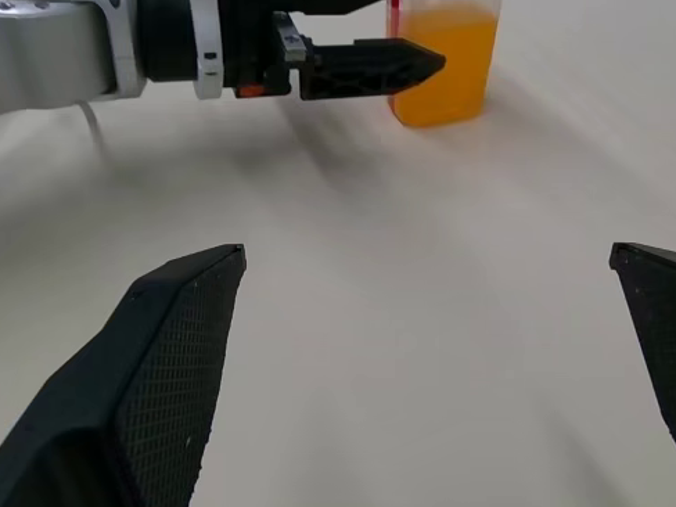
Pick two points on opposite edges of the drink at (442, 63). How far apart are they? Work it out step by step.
True size ≈ 7.0 cm
Opposite edges: (435, 124), (450, 6)
Size in the image = sqrt((450 - 435)^2 + (124 - 6)^2) = 119 px
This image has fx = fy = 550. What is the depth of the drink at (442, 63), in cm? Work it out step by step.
Depth = focal length * true size / size in the image = 550 * 7.0 / 119 = 32.4 cm
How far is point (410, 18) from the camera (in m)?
0.288
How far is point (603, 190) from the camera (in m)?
0.290
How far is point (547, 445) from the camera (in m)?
0.190
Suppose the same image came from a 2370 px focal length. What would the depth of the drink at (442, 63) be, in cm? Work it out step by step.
Depth = focal length * true size / size in the image = 2370 * 7.0 / 119 = 139.4 cm
